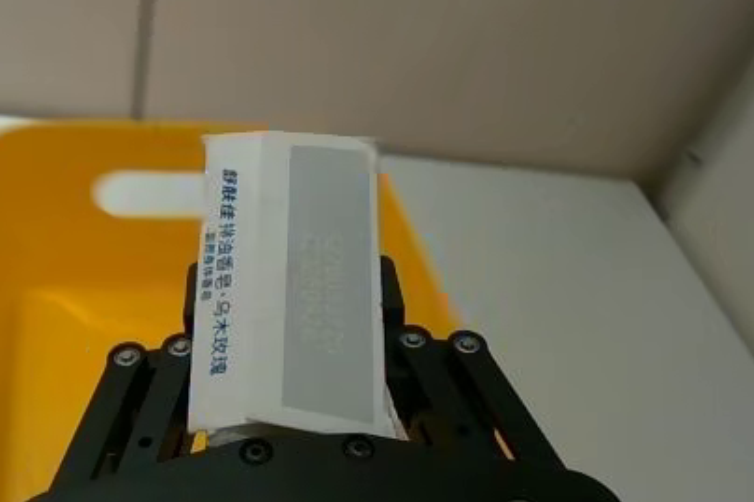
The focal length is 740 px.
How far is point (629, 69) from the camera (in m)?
0.501
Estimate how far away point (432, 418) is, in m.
0.141
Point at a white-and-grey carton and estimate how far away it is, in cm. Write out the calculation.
Position in the image: (288, 280)
Edge pixels: (196, 280), (378, 284)
Size in the image = sqrt((378 - 196)^2 + (284 - 280)^2) = 182 px
Real size ≈ 3.7 cm
Distance from the camera = focal length * real size / size in the image = 740 * 3.7 / 182 = 15.0 cm
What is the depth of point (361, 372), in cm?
13.9
